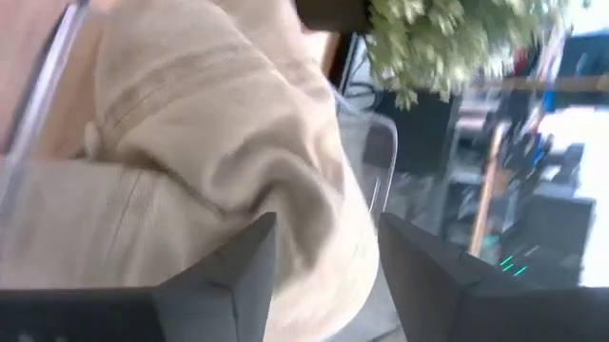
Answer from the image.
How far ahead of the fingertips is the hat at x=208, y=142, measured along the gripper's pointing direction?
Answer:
The hat at x=208, y=142 is 0.8 centimetres ahead.
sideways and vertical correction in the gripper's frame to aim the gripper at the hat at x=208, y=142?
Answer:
Go 4.4 centimetres to the left and 2.8 centimetres up.
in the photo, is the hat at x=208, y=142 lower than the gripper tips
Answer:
No.
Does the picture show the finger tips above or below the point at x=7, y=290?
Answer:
In the picture, the finger tips are above the point at x=7, y=290.
